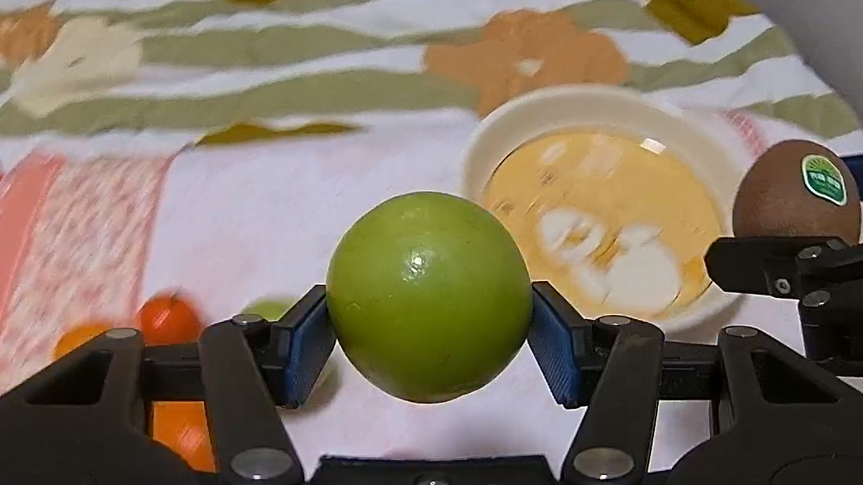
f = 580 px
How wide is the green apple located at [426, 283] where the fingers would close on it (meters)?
~0.046 m
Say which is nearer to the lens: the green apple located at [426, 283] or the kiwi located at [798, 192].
the green apple
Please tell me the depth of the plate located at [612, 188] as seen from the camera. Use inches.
~15.0 in
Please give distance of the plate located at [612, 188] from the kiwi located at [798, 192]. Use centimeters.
~22.2 cm
